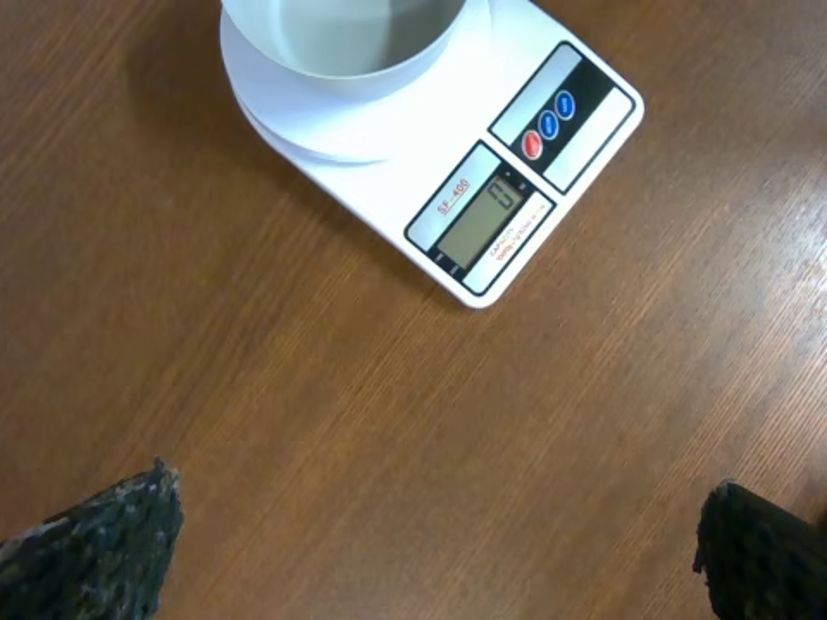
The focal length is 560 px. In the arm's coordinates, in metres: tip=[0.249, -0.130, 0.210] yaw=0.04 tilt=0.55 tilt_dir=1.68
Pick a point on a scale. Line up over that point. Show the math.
Scale: at (460, 162)
Where the gripper would land: (463, 408)
Gap right in the image ≈ -0.002 m
Gap up in the image ≈ 0.134 m
Image right, in the arm's axes = (cos(yaw), sin(yaw)) = (cos(0.04), sin(0.04)) = (0.999, 0.040)
Image up, in the arm's axes = (-sin(yaw), cos(yaw)) = (-0.040, 0.999)
Move = gap right × image right + gap up × image up = -0.002 × (0.999, 0.040) + 0.134 × (-0.040, 0.999) = (-0.007, 0.134) m
New position = tip + move = (0.249, -0.130) + (-0.007, 0.134) = (0.242, 0.004) m
Distance to move = √((-0.007)² + 0.134²) = 0.134 m
Lined up before the move (within 0.02 m)? 0.134 ≥ 0.02, so no
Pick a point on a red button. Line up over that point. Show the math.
Red button: at (534, 143)
Where the gripper would land: (463, 408)
Gap right in the image ≈ 0.039 m
Gap up in the image ≈ 0.146 m
Image right, in the arm's axes = (cos(yaw), sin(yaw)) = (cos(0.04), sin(0.04)) = (0.999, 0.040)
Image up, in the arm's axes = (-sin(yaw), cos(yaw)) = (-0.040, 0.999)
Move = gap right × image right + gap up × image up = 0.039 × (0.999, 0.040) + 0.146 × (-0.040, 0.999) = (0.033, 0.147) m
New position = tip + move = (0.249, -0.130) + (0.033, 0.147) = (0.282, 0.017) m
Distance to move = √(0.033² + 0.147²) = 0.151 m
Lined up before the move (within 0.02 m)? 0.151 ≥ 0.02, so no
